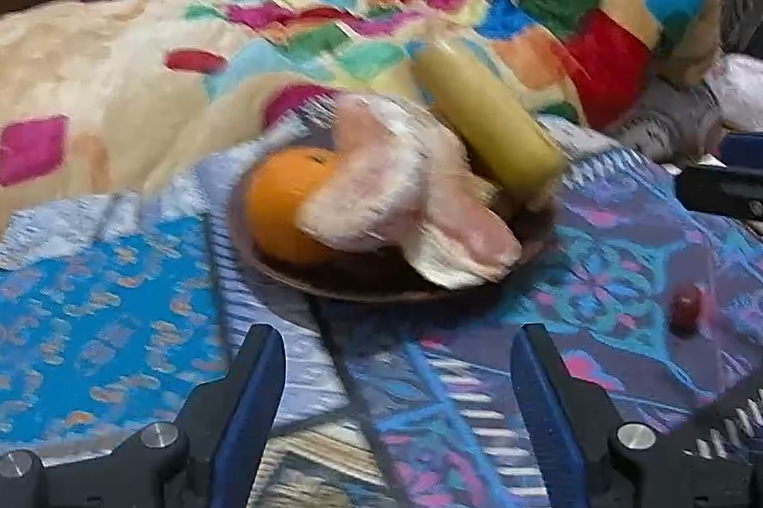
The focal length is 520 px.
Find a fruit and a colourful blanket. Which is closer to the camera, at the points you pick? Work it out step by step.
Fruit: at (288, 176), depth ≈ 24.2 cm
Colourful blanket: at (55, 101), depth ≈ 49.7 cm
Comparison: 24.2 < 49.7
Answer: fruit
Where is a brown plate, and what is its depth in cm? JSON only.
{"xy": [363, 279], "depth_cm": 24.1}
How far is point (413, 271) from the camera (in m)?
0.244
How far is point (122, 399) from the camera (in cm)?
19.8
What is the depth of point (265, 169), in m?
0.248
